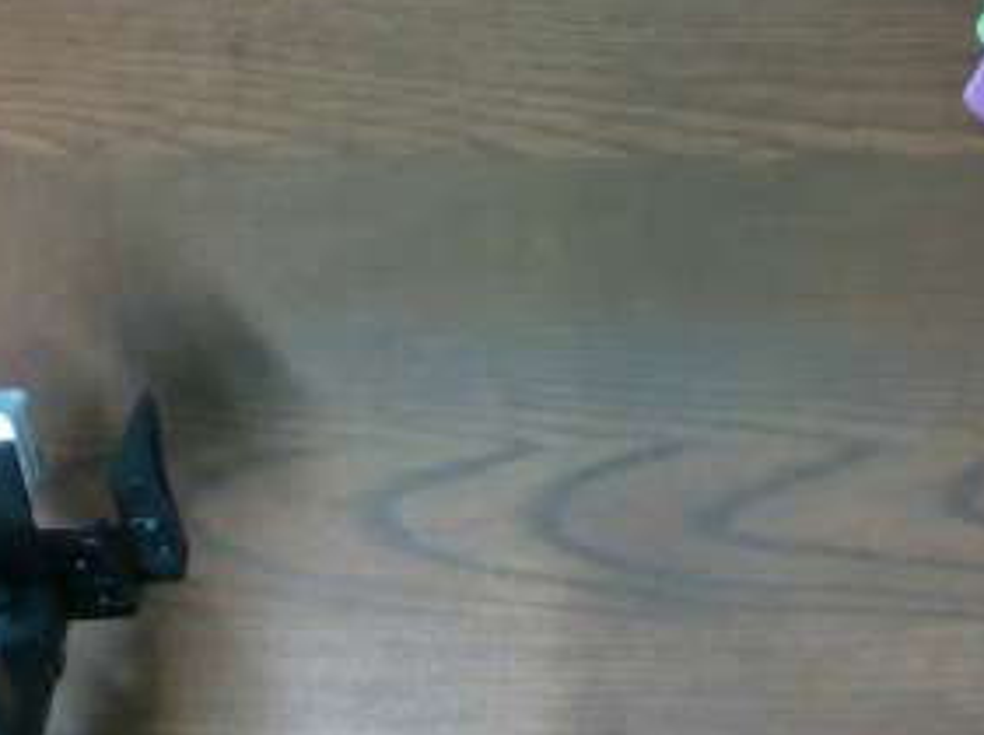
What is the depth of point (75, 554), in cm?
69.8
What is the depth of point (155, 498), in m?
0.713
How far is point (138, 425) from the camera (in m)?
0.751
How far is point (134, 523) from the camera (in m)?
0.719
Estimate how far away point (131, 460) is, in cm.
72.3
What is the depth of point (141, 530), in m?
0.720
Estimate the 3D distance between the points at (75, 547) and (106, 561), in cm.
1.6
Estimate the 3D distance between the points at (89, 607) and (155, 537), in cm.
4.7
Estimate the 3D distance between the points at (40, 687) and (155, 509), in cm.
9.0
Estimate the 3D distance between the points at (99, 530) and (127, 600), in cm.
4.9
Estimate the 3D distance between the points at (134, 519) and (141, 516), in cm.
0.3
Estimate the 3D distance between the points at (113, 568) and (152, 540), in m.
0.025
